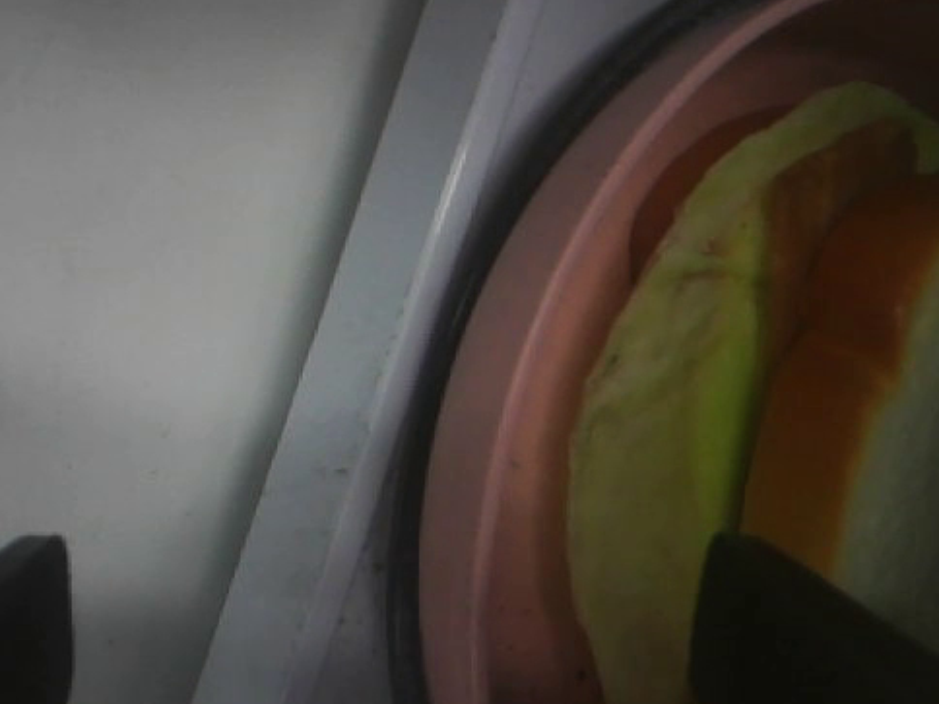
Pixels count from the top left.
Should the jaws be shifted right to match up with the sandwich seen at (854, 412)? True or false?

true

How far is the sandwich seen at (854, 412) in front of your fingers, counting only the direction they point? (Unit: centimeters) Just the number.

6.6

